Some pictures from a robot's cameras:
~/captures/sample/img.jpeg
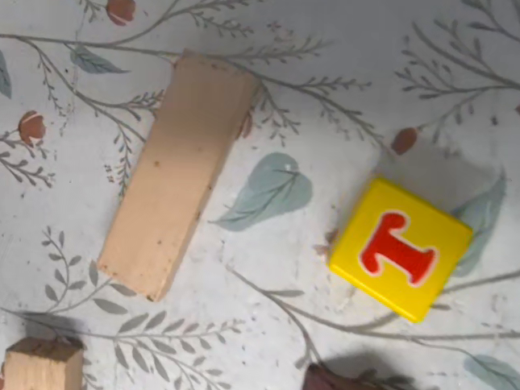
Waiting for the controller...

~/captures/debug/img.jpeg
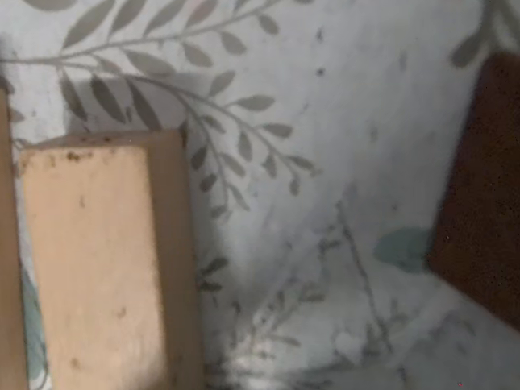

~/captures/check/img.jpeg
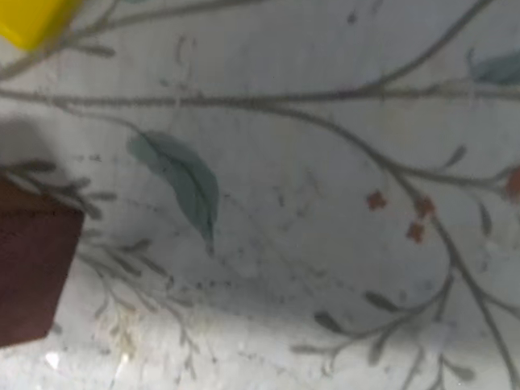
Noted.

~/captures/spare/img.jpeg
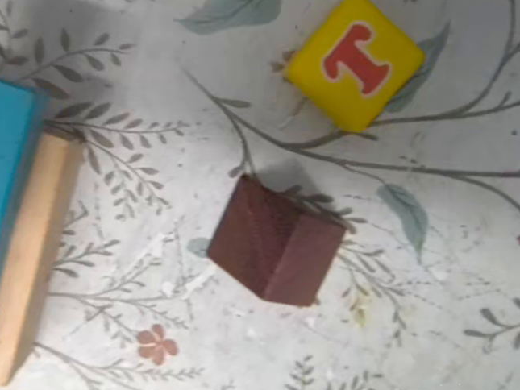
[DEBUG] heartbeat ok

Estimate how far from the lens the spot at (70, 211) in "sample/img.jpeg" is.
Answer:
193mm
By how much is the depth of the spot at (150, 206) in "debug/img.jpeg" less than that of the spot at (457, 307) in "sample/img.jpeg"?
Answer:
99mm
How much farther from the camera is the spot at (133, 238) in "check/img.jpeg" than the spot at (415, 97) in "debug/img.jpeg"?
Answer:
29mm
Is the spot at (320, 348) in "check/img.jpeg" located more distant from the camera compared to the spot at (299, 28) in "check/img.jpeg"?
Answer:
yes
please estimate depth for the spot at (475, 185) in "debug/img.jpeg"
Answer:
77mm
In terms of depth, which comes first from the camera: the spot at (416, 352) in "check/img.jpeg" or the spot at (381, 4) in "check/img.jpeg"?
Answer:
the spot at (381, 4) in "check/img.jpeg"
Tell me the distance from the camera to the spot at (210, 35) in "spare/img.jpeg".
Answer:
181mm
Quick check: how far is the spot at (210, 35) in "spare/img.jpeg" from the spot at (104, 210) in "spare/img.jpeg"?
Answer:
67mm
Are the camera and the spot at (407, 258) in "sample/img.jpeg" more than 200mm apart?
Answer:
no
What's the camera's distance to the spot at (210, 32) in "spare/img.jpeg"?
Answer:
180mm
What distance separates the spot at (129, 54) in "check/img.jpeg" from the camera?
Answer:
98mm
